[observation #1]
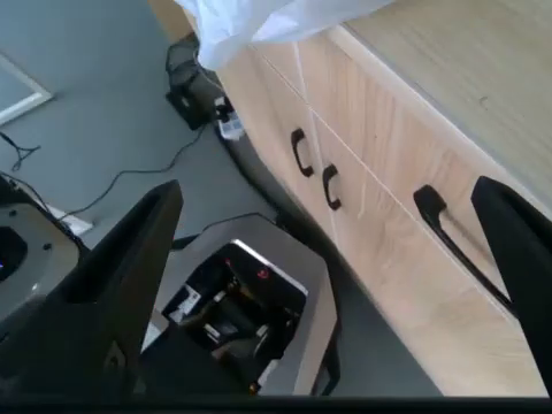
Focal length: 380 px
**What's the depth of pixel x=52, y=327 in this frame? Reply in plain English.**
About 7.0 cm.

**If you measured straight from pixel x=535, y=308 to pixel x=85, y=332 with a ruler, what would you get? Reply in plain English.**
approx 9.6 cm

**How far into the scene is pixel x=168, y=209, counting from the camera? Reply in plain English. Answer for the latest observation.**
That's 11.0 cm.

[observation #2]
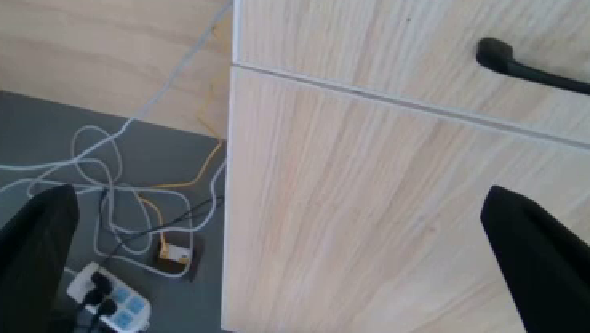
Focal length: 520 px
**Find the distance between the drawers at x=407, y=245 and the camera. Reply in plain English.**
About 54.0 cm.

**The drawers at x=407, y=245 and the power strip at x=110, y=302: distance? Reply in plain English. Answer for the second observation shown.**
About 60.4 cm.

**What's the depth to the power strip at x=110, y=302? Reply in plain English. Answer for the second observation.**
About 91.0 cm.

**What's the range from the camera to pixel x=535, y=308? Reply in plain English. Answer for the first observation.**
8.4 cm from the camera.

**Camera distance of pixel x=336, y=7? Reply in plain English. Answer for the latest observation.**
Roughly 32.7 cm from the viewpoint.

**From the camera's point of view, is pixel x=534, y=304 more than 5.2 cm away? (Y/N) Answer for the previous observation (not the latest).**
Y

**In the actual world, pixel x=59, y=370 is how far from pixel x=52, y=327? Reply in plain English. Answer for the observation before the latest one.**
I get 1.0 cm.

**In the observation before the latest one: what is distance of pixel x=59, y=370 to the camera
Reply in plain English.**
Somewhere near 6.3 cm.

